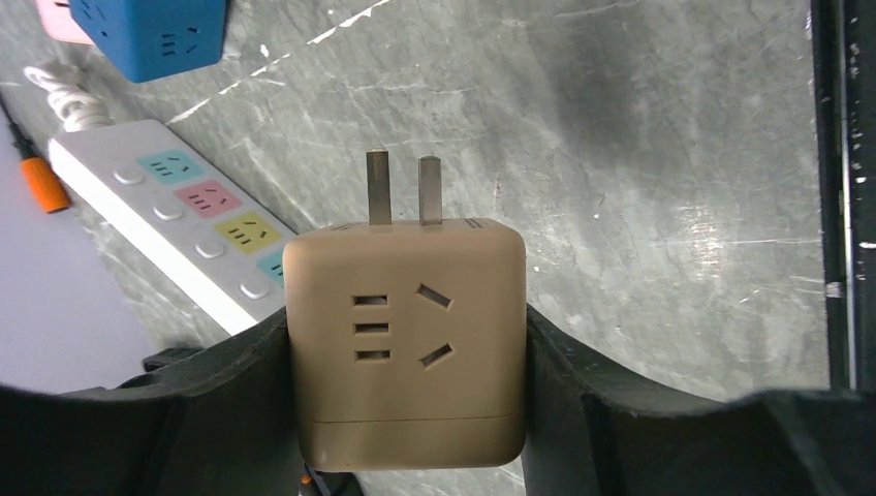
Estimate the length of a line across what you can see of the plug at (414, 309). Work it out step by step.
Physical size ≈ 5.5 cm
Edges: (287, 313), (526, 306)
Apparent size = √((526 - 287)² + (313 - 306)²) = 239 px
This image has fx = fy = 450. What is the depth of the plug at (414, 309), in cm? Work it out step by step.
Depth = focal length · physical size / apparent size = 450 · 5.5 / 239 = 10.4 cm
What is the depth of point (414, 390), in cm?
10.1
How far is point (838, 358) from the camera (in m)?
0.18
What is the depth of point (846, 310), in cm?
17.2
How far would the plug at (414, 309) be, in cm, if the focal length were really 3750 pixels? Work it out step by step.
Depth = focal length · physical size / apparent size = 3750 · 5.5 / 239 = 86.3 cm
